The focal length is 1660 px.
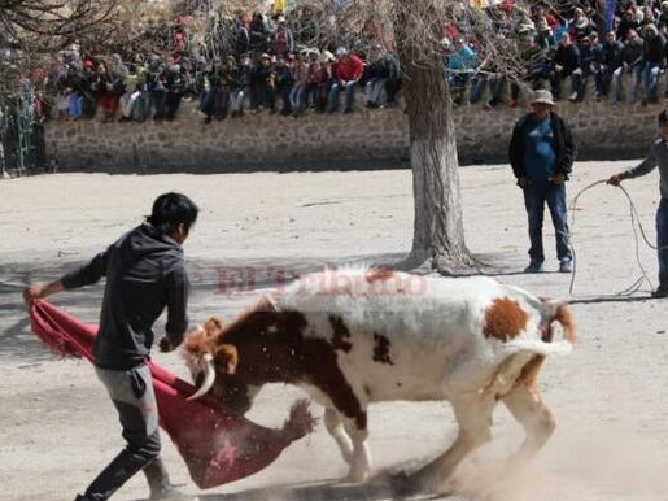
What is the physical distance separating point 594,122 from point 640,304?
536 inches

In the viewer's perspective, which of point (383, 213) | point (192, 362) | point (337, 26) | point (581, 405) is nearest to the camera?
point (192, 362)

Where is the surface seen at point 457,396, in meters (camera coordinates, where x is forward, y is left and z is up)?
(9.07, -0.67, -0.80)

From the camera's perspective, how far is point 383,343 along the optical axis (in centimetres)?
909

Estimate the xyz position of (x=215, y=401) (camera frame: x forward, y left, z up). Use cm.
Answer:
(923, 66, -84)

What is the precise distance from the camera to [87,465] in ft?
34.1

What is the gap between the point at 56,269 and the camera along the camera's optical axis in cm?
2104

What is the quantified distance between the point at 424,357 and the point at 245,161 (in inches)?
964

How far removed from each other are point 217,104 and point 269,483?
24.1 meters

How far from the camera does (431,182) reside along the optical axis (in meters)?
18.8

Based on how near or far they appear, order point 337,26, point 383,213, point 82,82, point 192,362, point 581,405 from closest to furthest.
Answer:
point 192,362 < point 581,405 < point 337,26 < point 383,213 < point 82,82

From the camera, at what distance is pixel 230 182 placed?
30.8 metres

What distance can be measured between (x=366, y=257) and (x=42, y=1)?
4995 millimetres

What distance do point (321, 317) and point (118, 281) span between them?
1.25m

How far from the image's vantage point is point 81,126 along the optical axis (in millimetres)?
35659

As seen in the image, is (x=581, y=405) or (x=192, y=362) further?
(x=581, y=405)

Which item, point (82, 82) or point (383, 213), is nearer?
point (383, 213)

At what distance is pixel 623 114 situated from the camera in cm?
2869

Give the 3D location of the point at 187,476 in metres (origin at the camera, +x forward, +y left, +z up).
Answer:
(10.03, 0.89, -1.38)

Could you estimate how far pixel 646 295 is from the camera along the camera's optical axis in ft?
53.1

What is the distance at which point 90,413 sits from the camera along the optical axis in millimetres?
12103

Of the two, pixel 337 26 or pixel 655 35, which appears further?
pixel 655 35

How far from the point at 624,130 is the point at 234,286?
40.4 feet
